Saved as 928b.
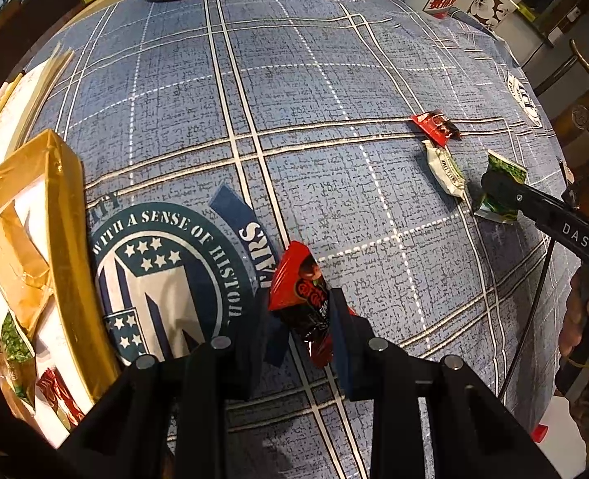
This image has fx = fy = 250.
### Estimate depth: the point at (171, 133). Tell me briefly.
Estimated at 14.6 centimetres.

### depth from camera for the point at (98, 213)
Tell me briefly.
Close to 12.7 centimetres.

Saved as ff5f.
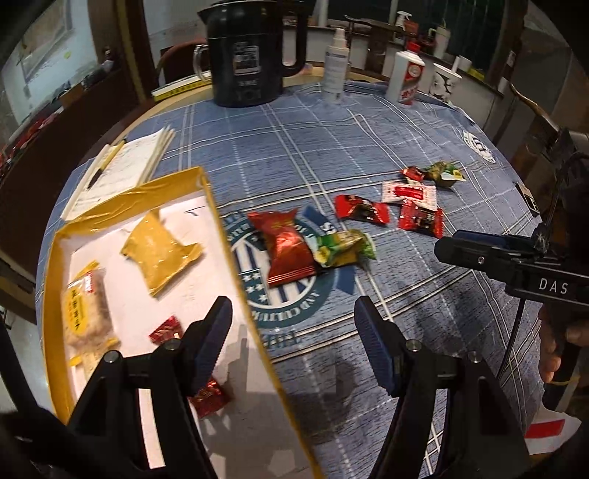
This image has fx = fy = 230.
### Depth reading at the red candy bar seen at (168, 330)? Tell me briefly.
Estimated at 16.1 centimetres.

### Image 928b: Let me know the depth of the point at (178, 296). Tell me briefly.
About 12.8 centimetres from the camera.

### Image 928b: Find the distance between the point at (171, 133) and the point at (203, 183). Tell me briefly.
About 4.7 centimetres.

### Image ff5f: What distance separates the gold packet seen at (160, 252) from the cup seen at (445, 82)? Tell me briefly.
I get 74.6 centimetres.

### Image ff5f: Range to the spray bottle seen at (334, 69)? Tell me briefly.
34.2 centimetres or so.

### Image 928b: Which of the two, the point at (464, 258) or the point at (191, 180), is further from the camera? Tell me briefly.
The point at (464, 258), it's more distant.

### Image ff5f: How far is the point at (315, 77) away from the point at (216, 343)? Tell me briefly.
Around 67.9 centimetres.

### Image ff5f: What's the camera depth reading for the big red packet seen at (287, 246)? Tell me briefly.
Approximately 18.9 centimetres.

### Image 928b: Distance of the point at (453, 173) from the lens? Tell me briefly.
15.5 centimetres.

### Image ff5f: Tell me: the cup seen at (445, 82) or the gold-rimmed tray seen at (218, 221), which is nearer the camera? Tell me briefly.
That would be the gold-rimmed tray.

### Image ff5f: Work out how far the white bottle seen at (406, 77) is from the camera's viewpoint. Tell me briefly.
Somewhere near 37.8 centimetres.

